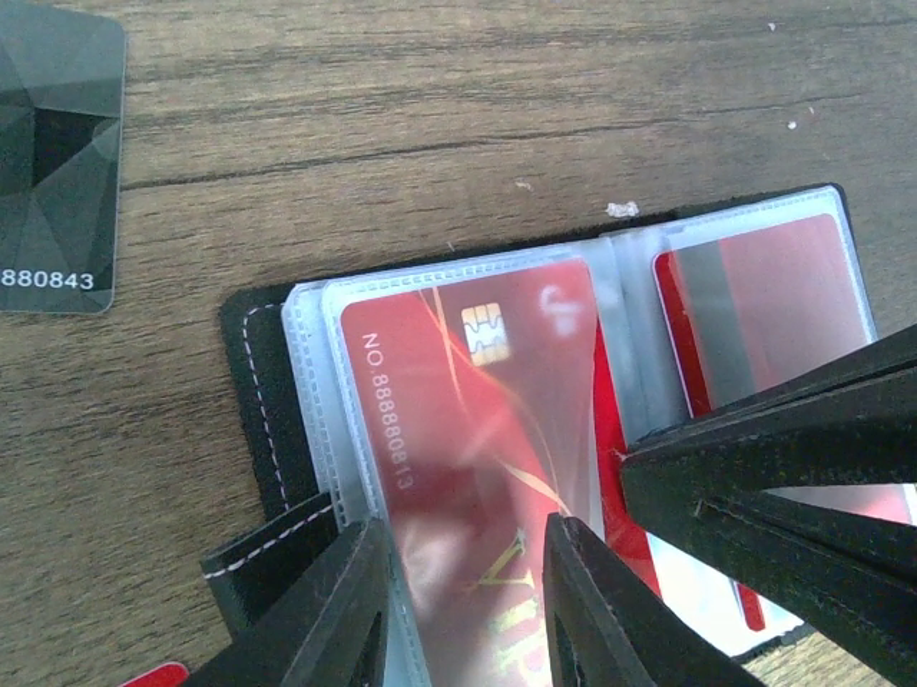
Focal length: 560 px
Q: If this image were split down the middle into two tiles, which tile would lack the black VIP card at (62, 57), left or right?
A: Right.
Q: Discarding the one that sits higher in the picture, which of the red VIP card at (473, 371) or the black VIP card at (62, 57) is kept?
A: The red VIP card.
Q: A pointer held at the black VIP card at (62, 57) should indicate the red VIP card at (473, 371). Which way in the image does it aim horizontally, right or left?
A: Right.
